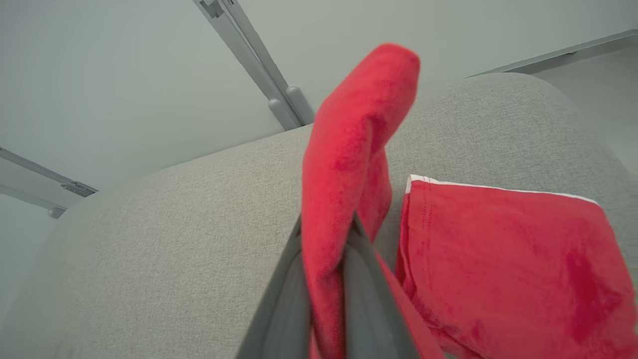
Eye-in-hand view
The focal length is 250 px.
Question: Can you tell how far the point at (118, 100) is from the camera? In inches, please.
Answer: ~25.6 inches

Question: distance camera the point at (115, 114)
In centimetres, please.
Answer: ~69.0 centimetres

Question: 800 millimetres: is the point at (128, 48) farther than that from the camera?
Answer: nope

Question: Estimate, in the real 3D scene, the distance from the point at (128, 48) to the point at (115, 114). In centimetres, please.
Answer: ~25.2 centimetres

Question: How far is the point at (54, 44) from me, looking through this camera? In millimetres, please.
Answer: ~508 millimetres

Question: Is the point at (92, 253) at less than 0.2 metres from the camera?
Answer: nope

